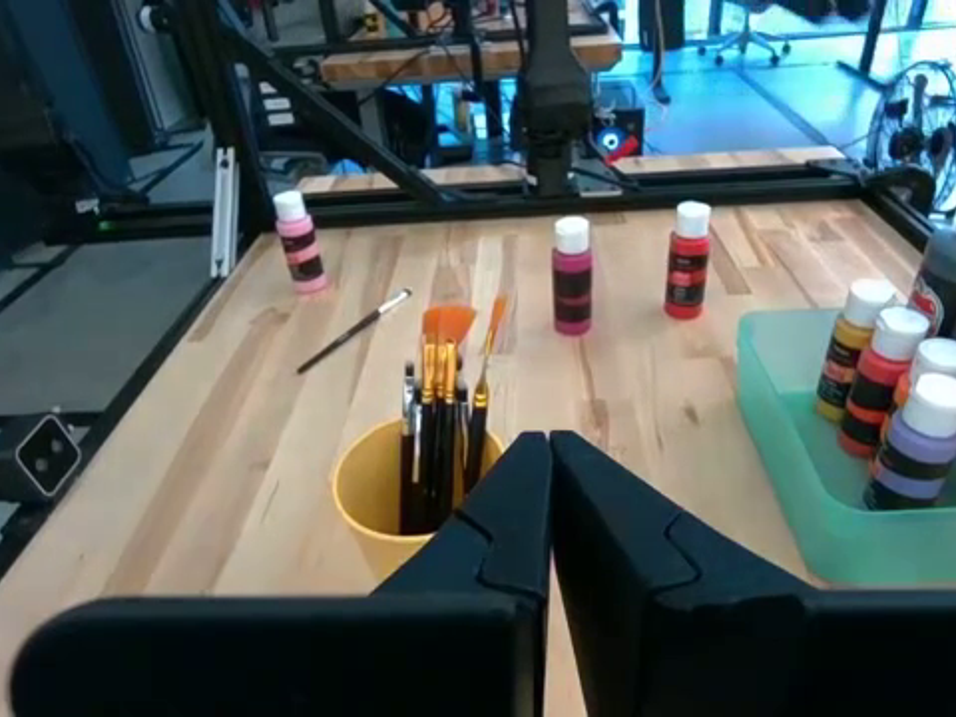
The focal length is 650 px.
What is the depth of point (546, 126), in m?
0.721
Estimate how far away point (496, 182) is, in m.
0.831
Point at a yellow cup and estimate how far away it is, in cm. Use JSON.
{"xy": [367, 471], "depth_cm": 32.2}
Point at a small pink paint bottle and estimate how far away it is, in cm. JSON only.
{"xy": [295, 228], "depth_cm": 62.0}
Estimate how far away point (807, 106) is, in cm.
357.9
